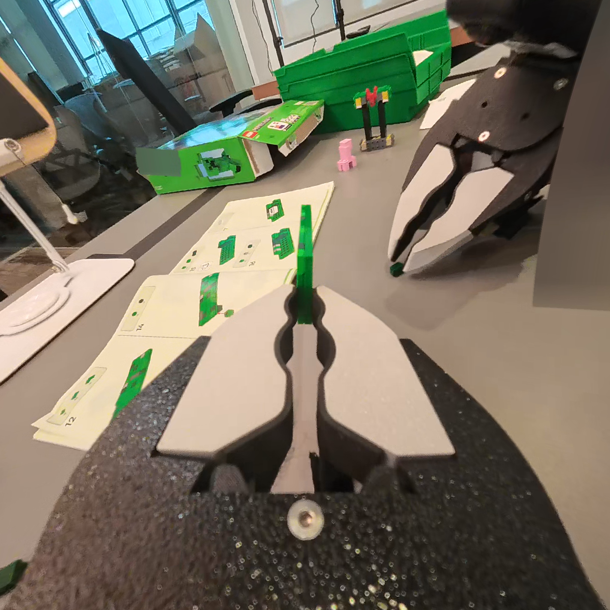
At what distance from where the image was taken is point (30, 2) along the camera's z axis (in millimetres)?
4186

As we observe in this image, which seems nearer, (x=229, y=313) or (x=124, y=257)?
(x=229, y=313)

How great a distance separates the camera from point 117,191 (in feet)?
10.292

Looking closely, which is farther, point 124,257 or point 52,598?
point 124,257

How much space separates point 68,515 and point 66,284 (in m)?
0.482

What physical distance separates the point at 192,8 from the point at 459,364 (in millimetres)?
5373

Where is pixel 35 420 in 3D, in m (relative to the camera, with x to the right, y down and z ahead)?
(-0.224, 0.095, 0.246)

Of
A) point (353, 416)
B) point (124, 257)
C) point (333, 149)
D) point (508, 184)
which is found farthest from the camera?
point (333, 149)

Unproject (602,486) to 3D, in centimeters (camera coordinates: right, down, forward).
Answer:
(12.7, 7.8, 12.9)

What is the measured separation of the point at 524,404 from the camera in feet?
0.529

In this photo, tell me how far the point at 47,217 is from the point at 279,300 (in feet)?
13.593

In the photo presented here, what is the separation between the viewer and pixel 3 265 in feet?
9.224

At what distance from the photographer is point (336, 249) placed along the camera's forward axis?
318 mm

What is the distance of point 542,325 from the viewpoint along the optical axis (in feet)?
0.631

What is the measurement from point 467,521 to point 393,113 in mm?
660

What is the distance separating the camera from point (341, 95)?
1.933 feet

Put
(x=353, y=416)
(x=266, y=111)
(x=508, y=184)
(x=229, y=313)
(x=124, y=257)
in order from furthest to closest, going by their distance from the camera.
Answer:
(x=266, y=111) > (x=124, y=257) > (x=229, y=313) > (x=508, y=184) > (x=353, y=416)

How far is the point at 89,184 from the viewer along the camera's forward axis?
243.6cm

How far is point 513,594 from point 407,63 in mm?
644

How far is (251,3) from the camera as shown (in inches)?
135.06

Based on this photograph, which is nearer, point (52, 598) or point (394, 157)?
point (52, 598)

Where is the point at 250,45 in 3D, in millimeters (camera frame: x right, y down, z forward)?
(-651, -3095, 3644)

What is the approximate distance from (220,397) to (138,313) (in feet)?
0.899
